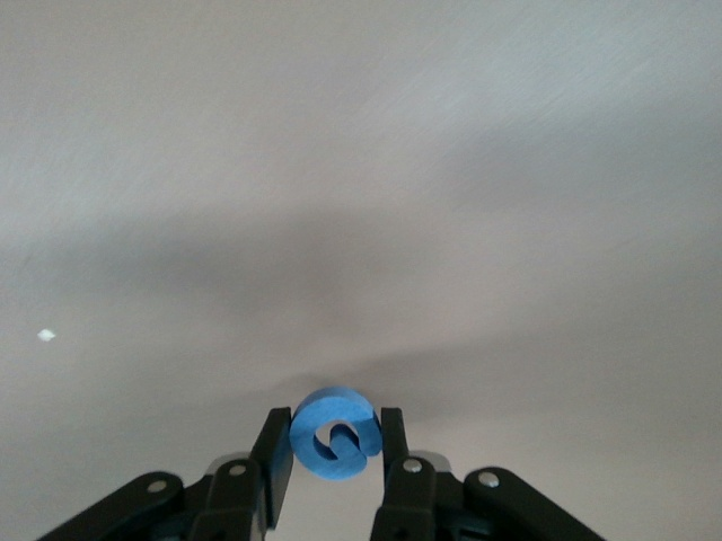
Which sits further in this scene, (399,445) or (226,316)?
(226,316)

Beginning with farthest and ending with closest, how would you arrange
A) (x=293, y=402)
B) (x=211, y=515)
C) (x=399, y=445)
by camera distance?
1. (x=293, y=402)
2. (x=399, y=445)
3. (x=211, y=515)

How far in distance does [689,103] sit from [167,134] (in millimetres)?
195

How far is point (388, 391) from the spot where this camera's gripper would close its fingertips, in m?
0.032

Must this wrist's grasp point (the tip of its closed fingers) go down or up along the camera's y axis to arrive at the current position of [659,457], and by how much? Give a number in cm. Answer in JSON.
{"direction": "down", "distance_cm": 2.3}

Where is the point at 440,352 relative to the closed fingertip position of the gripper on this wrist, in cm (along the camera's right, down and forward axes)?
(4.3, -2.6, 1.8)

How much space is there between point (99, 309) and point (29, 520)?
0.364 feet

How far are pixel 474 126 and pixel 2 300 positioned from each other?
0.200 meters

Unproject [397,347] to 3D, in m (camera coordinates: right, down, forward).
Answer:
(0.014, 0.031, 0.181)

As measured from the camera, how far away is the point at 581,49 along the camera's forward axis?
157mm

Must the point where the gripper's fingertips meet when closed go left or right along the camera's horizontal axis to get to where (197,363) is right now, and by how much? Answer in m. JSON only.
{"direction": "left", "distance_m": 0.059}

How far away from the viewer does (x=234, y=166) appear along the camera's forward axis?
0.542ft

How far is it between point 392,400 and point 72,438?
0.465ft

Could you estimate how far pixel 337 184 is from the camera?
6.57 inches

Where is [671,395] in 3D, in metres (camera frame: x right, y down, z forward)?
(0.133, 0.053, 0.187)

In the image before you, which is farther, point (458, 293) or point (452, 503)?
point (458, 293)

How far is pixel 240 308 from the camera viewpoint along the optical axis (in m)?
0.178

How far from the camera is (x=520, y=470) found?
0.638 feet

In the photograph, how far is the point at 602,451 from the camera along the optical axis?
0.193 meters

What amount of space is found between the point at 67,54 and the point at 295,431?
15.8cm

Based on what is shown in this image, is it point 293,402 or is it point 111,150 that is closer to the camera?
point 111,150

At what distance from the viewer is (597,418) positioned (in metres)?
0.189

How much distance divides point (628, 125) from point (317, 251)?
12.7 centimetres

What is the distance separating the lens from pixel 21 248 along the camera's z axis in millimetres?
172

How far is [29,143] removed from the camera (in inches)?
6.43

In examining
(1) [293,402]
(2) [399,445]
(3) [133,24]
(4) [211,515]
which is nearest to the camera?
(4) [211,515]

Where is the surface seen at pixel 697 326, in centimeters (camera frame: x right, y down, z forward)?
(13.9, 2.3, 18.0)
